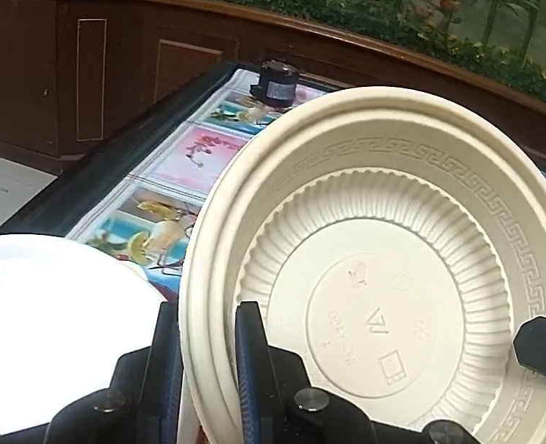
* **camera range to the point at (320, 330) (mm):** 154
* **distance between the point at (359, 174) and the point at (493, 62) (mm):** 1353
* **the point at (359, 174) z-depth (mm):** 160
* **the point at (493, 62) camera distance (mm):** 1224
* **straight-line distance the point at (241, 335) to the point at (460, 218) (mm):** 107
